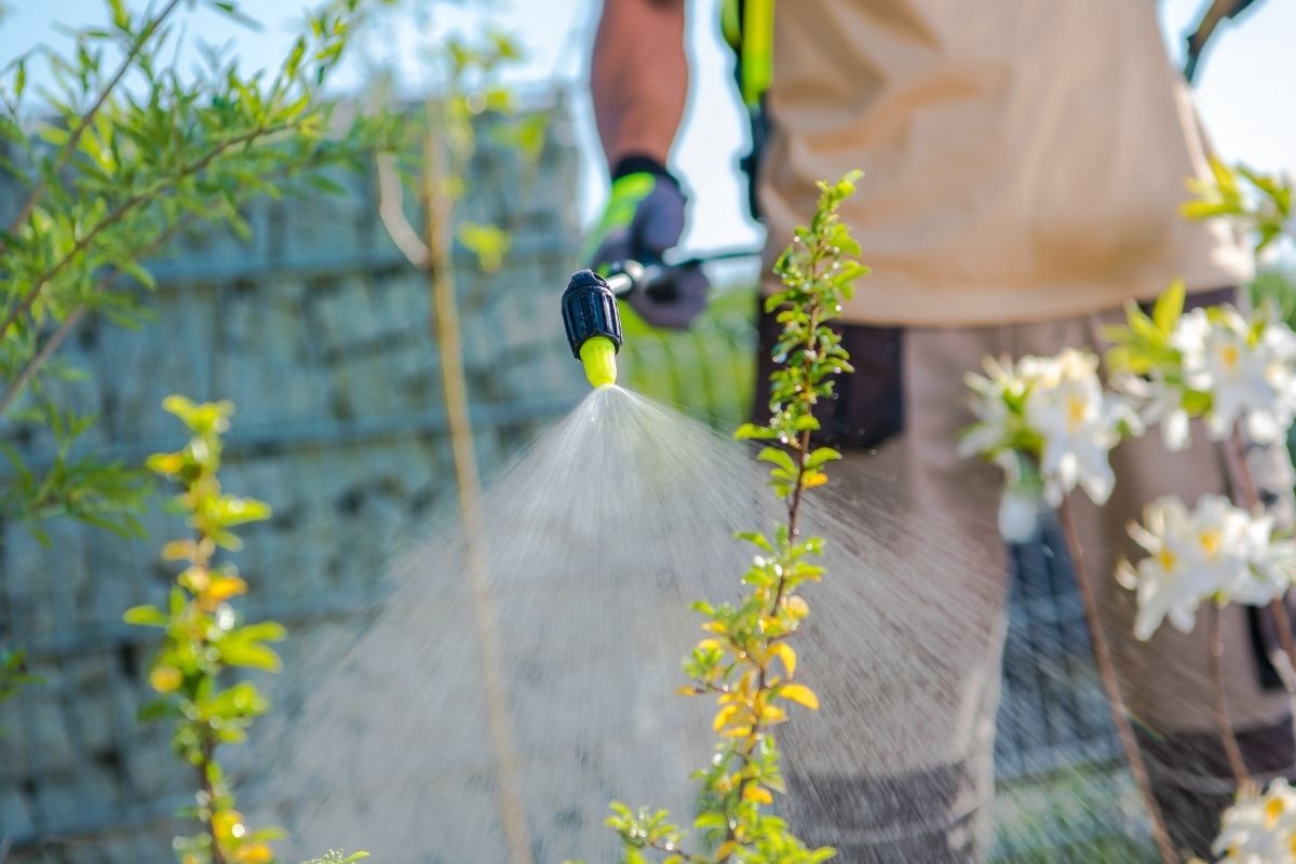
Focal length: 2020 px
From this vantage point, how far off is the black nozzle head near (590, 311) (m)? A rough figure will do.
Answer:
1.1 m
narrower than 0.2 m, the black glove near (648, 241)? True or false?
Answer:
true
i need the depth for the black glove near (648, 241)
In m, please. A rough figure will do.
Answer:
1.7 m
